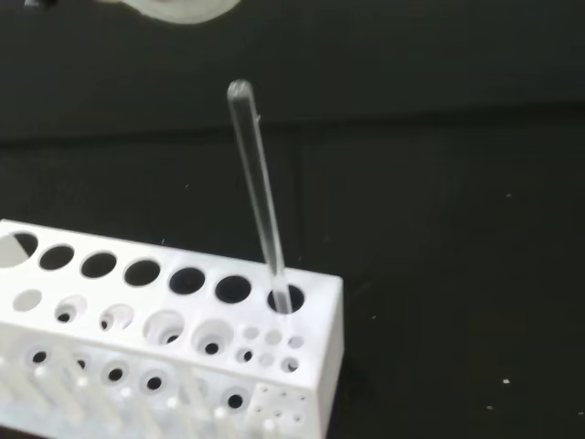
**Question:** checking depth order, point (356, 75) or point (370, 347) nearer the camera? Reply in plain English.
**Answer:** Of the two, point (356, 75) and point (370, 347), the one nearest the camera is point (370, 347).

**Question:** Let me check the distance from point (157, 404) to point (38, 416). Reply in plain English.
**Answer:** As the crow flies, point (157, 404) to point (38, 416) is 0.077 m.

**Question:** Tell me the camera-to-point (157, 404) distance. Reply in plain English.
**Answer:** From where the picture was taken, point (157, 404) is about 0.362 m away.

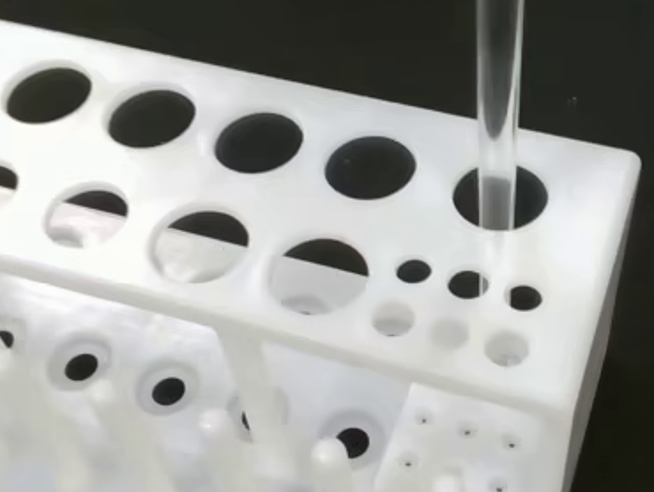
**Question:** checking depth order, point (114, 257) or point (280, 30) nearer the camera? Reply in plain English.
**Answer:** Of the two, point (114, 257) and point (280, 30), the one nearest the camera is point (114, 257).

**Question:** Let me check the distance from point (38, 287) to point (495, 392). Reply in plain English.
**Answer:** As the crow flies, point (38, 287) to point (495, 392) is 0.182 m.

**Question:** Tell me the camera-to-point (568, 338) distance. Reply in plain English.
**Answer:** From where the picture was taken, point (568, 338) is about 0.216 m away.

